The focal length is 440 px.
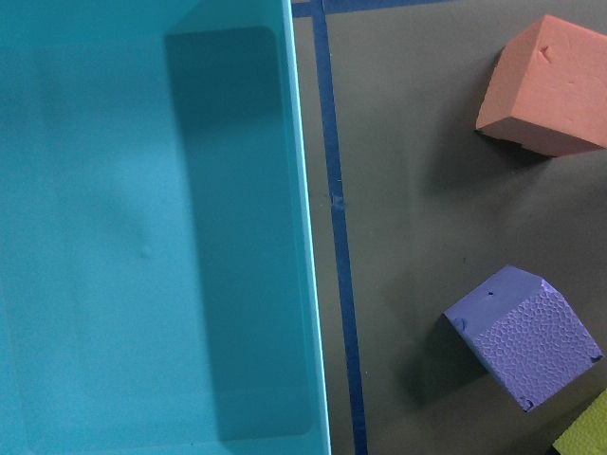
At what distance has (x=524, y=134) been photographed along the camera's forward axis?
282 mm

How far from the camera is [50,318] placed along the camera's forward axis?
1.073ft

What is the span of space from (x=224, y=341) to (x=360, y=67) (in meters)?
0.222

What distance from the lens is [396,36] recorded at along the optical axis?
307 millimetres

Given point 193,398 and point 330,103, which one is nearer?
point 330,103

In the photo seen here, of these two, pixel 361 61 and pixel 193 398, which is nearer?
pixel 361 61

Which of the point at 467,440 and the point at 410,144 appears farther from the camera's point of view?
the point at 467,440

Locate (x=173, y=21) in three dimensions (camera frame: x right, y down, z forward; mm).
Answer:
(-86, -138, 290)

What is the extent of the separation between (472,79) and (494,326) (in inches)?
6.70

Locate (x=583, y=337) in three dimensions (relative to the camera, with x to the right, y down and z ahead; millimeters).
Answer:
(173, 67, 271)

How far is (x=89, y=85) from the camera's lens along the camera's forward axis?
31.0 cm

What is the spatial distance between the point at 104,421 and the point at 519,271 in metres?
0.324

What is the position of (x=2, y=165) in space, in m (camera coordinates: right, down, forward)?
(-0.217, -0.047, 0.316)

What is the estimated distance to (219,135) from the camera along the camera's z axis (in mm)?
314

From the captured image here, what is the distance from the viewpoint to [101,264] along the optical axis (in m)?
0.323

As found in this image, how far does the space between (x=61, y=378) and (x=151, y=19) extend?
0.875 feet

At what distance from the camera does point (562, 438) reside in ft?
1.098

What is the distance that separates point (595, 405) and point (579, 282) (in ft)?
0.312

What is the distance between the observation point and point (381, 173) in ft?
1.041

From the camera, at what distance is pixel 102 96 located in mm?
311

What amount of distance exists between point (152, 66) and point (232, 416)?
26.3 centimetres
